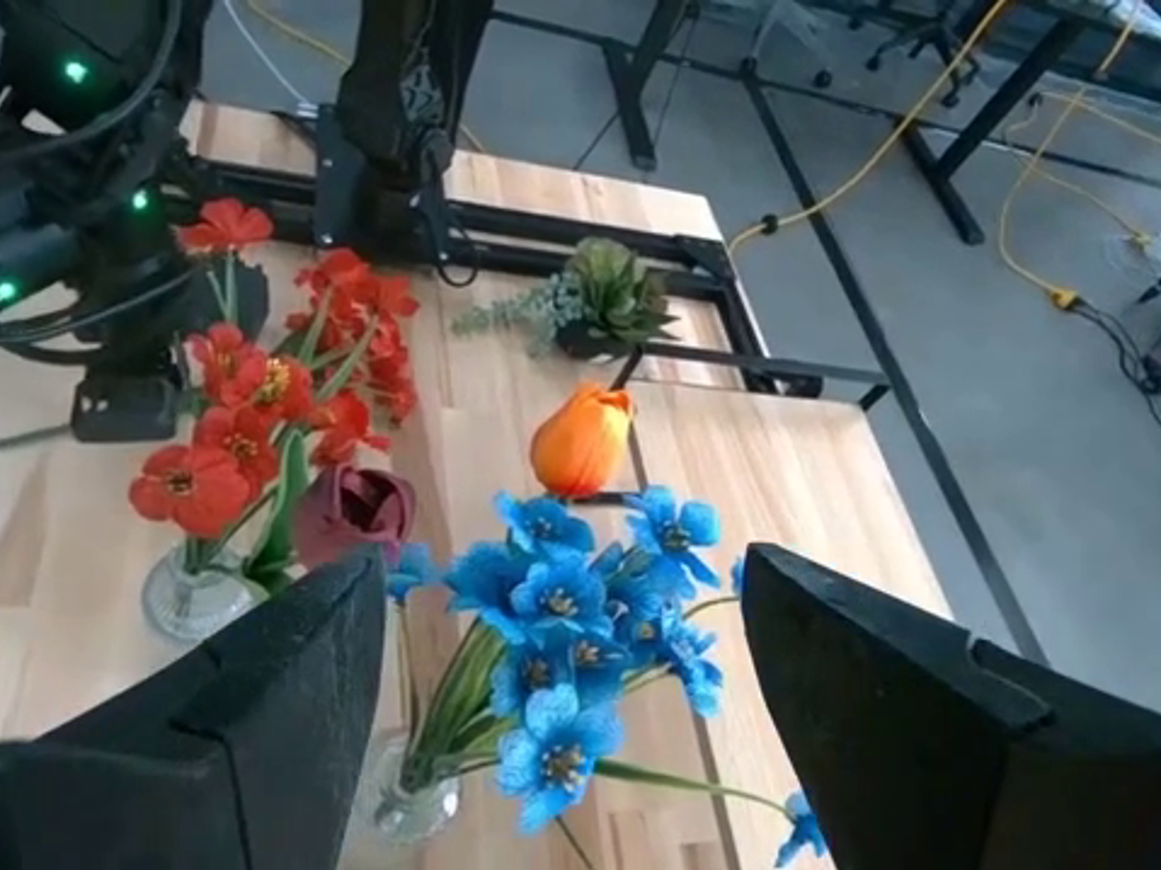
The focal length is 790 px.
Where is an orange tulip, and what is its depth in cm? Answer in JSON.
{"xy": [580, 437], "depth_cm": 28.2}
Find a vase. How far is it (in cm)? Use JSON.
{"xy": [192, 602], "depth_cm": 40.5}
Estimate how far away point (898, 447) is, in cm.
217.1
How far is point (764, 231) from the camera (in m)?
2.581
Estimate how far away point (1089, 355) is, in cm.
274.2
